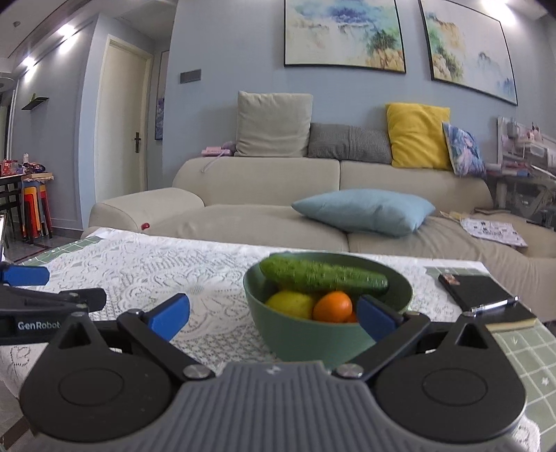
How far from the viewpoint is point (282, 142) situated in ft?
4.712

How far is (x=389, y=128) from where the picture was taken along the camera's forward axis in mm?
1353

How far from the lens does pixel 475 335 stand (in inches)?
2.50

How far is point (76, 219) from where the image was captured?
2.009 m

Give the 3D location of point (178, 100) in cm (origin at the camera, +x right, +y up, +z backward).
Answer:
(-68.7, 96.2, -161.2)

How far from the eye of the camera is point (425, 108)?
1230 mm

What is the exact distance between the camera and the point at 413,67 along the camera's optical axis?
1.250 m

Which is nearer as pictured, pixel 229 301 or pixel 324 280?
pixel 324 280

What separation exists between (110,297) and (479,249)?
990 millimetres

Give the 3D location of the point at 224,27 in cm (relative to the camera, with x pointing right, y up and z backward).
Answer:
(-35.7, 149.1, -141.4)

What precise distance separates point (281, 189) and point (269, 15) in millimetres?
1283

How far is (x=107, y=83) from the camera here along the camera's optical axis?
1.977 m

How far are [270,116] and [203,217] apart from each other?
0.805 m

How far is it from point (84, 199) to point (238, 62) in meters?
1.852

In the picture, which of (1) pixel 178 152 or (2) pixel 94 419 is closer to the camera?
(2) pixel 94 419

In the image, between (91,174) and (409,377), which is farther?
(91,174)

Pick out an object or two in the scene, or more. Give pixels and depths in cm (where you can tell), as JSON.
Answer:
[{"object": "orange", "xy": [331, 306], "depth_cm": 26.4}, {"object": "green grid-patterned mat", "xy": [521, 351]}, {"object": "lemon", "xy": [290, 304], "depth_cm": 28.5}, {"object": "green bowl", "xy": [298, 342], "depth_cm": 21.9}, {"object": "pen", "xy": [493, 306], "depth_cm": 30.4}, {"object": "black notebook", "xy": [476, 288], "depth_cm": 38.5}]

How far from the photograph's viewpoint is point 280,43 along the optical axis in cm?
138.4
